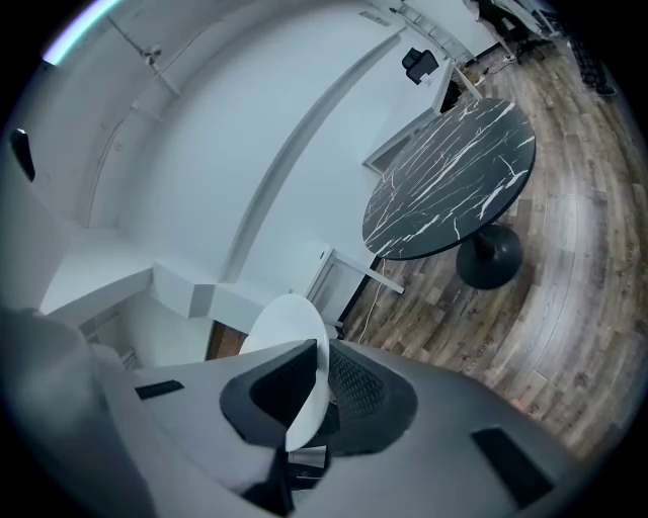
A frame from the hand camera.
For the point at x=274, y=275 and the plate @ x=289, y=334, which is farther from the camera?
point at x=274, y=275
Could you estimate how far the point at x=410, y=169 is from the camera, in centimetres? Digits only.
55.9
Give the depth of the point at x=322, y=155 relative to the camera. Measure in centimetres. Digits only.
138.0
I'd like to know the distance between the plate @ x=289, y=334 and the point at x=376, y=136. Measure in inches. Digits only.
80.9
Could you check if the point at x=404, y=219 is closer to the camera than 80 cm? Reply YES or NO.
YES
